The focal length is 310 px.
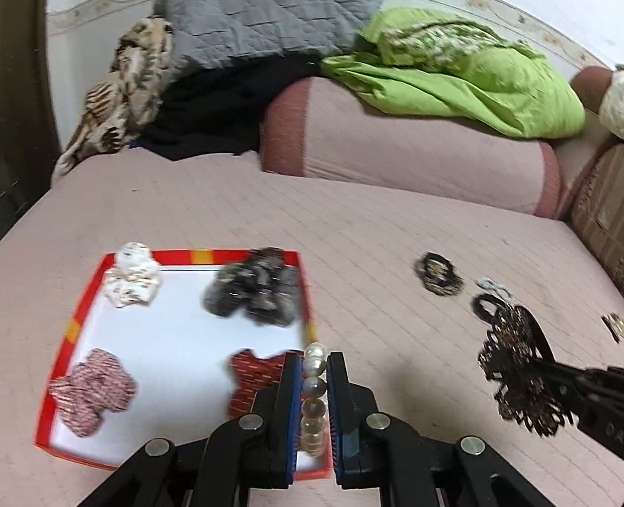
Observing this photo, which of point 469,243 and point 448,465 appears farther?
point 469,243

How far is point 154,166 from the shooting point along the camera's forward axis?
0.606 metres

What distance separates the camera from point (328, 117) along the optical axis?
0.620 m

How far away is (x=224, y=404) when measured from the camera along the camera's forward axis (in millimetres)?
240

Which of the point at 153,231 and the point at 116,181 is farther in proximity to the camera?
the point at 116,181

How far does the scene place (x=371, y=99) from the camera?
1.923 feet

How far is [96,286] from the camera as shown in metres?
0.310

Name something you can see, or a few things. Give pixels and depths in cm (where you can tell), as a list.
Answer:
- red-rimmed white tray (89, 294): 29.3 cm
- pink bolster (407, 149): 62.9 cm
- white scrunchie (133, 276): 29.8 cm
- pearl bracelet (315, 398)

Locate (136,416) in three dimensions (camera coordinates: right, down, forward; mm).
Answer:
(-159, 141, 212)

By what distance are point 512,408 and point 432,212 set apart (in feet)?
1.579

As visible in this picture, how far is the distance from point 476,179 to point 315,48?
508mm

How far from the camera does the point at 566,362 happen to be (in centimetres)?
30.0

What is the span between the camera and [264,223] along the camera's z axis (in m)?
0.484

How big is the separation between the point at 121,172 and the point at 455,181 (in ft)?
2.528

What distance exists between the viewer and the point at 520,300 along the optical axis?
1.296 ft

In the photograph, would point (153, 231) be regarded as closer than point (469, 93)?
Yes

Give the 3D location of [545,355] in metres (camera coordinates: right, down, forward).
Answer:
(0.153, 0.062, 0.148)

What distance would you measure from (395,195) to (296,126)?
25.9 cm
